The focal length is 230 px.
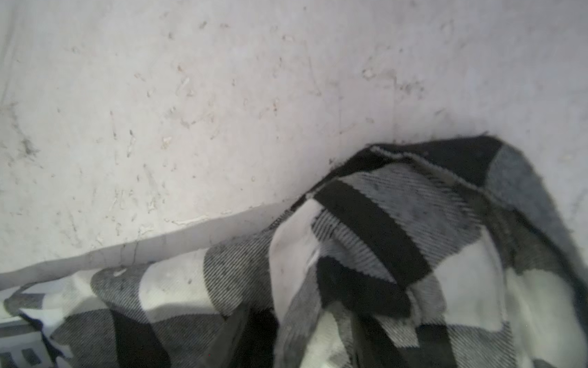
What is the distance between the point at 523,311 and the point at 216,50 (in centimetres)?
14.1

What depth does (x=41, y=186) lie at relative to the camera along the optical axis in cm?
12.7

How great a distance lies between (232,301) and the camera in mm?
96

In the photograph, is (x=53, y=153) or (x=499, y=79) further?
(x=53, y=153)

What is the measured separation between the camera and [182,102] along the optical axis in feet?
0.32

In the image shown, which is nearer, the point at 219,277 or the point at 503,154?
the point at 503,154

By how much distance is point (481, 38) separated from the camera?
6.9 centimetres

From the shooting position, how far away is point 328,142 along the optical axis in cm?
8.8

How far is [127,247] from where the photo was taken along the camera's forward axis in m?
0.12

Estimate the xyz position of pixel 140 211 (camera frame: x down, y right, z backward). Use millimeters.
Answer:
(13, -75, -117)

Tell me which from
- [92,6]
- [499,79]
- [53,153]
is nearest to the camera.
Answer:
[499,79]

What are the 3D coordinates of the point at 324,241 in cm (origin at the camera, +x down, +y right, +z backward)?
(1.6, 0.9, -7.1)

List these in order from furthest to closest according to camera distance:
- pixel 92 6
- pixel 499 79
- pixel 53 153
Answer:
pixel 53 153, pixel 92 6, pixel 499 79

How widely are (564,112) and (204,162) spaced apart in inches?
4.98

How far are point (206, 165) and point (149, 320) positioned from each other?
7.4 centimetres

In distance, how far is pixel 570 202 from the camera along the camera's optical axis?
0.07 m

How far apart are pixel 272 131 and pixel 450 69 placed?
0.206ft

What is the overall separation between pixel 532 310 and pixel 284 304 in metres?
0.09

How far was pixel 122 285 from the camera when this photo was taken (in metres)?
0.11

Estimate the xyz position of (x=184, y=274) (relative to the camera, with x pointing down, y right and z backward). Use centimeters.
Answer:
(3.6, -4.7, -10.1)

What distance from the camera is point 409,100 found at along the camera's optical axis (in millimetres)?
78

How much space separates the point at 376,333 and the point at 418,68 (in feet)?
0.27

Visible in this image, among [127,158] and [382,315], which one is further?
[127,158]
